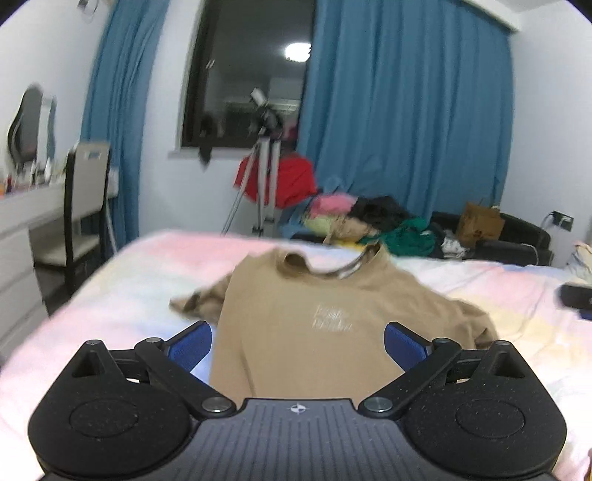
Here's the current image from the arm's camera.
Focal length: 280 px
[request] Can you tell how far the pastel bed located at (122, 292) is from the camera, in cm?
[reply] It's roughly 38.1 centimeters from the lens.
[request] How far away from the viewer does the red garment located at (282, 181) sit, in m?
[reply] It's about 1.303 meters away.
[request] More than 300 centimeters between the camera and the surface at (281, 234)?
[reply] No.
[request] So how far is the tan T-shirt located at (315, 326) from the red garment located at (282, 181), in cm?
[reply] I get 104.4 centimeters.
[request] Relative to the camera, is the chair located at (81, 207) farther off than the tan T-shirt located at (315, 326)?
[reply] Yes.
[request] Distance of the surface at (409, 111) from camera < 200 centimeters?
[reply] Yes.
